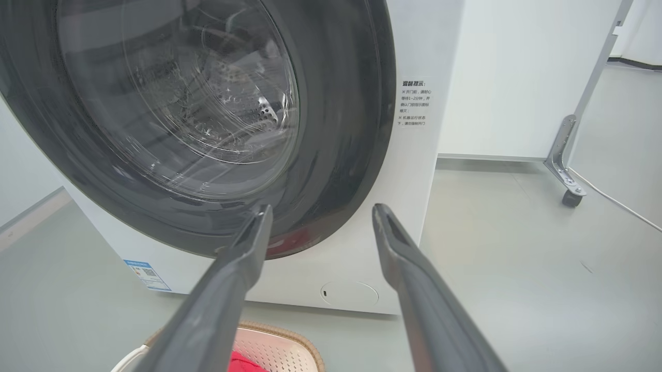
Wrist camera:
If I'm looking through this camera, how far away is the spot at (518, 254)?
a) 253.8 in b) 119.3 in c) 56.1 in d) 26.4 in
d
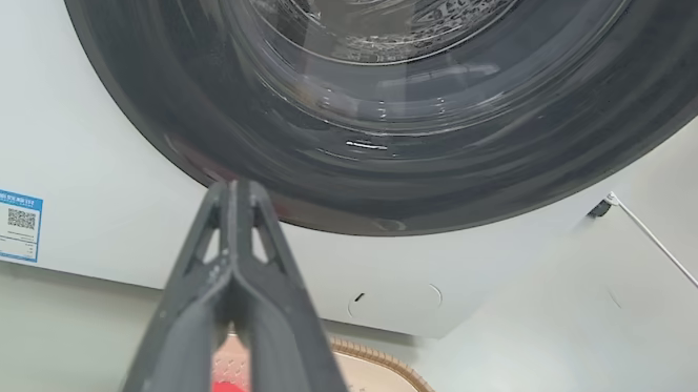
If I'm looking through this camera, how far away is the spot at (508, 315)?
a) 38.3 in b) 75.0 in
a
